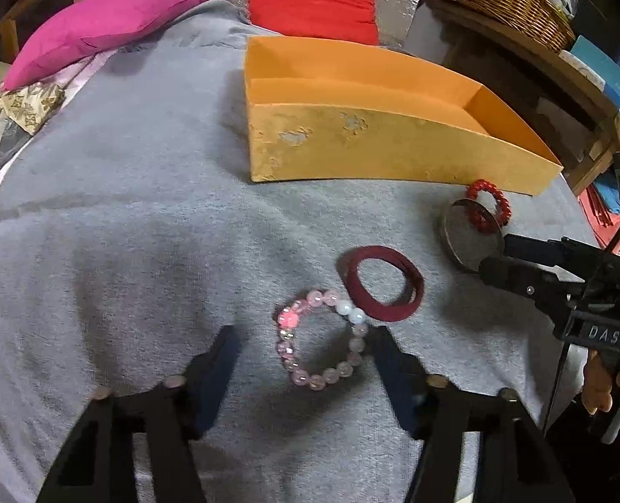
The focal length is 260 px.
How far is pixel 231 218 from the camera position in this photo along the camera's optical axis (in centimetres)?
15.4

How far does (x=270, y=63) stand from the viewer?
0.826 ft

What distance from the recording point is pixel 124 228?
5.43 inches

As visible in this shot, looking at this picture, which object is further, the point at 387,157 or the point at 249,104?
the point at 387,157

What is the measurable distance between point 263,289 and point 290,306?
0.055 ft

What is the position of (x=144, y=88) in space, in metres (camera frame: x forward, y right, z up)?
(0.249, -0.223, 0.227)

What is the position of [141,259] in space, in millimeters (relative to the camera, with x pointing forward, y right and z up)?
(130, -99, -4)

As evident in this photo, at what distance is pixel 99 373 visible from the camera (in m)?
0.093

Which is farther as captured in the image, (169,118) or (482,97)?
(482,97)

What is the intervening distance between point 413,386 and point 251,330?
0.080 metres

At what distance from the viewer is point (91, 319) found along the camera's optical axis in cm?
10.5

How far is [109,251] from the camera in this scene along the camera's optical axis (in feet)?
0.420

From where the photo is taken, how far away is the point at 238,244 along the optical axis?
0.145 m

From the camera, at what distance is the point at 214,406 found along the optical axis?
75mm

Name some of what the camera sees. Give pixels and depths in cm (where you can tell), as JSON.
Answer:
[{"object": "maroon ring", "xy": [383, 284]}, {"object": "grey cloth", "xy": [133, 226], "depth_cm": 14.0}, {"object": "pink bracelet", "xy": [322, 341]}]

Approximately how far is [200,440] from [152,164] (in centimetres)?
19.4

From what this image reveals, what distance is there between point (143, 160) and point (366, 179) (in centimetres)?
18.1

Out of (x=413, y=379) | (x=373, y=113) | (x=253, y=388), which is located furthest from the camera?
(x=373, y=113)
